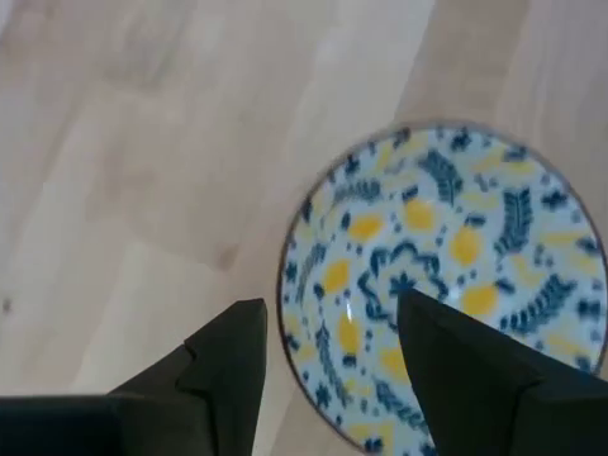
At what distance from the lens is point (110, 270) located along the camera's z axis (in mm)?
188

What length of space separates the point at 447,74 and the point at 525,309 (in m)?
0.123

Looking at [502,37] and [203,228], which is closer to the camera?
[203,228]

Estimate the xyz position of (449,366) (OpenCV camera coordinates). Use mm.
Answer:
(27, 26, 78)

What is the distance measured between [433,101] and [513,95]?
46 millimetres

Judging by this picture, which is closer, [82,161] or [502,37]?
[82,161]

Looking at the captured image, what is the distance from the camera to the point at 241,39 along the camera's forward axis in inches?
7.93

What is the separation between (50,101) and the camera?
7.34 inches

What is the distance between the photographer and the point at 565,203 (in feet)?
0.564

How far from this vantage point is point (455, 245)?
19.4cm

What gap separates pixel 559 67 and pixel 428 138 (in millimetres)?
114

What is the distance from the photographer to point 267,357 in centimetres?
19.8

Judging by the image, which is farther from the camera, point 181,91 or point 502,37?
point 502,37

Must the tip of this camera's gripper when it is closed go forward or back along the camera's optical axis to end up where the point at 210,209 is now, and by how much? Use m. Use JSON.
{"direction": "forward", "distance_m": 0.086}

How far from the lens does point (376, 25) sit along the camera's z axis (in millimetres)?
213

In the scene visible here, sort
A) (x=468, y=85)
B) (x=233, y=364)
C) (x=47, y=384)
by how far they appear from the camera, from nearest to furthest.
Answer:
(x=233, y=364)
(x=47, y=384)
(x=468, y=85)

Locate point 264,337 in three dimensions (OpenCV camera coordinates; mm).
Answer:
(-10, 26, 97)

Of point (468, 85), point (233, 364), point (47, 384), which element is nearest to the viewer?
point (233, 364)

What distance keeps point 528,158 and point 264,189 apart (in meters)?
0.116

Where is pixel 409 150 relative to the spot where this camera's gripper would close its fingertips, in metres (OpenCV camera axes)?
(0.038, -0.053, 0.066)

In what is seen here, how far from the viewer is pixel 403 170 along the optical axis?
7.28 inches

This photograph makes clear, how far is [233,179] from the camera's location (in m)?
0.198

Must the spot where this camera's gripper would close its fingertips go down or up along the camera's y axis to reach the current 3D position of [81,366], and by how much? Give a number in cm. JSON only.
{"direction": "down", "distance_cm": 4.4}

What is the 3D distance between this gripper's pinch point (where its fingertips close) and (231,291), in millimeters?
96

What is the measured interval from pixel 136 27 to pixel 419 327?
0.622ft

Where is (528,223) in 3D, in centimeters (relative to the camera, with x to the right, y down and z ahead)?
(9.8, -0.2, 18.1)

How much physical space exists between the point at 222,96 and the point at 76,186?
3.18 inches
